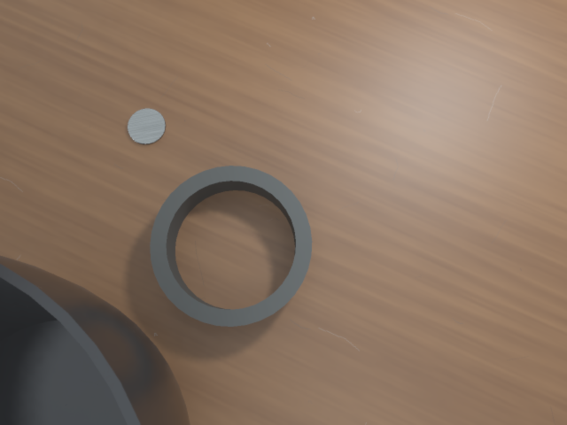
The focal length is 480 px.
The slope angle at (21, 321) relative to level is 70 deg.
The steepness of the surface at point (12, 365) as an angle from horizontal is 0 deg.
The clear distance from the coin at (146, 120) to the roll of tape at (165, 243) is 42 millimetres.
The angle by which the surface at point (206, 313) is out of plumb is 90 deg.
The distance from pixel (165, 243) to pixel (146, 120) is 90 millimetres.
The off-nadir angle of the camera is 11 deg.
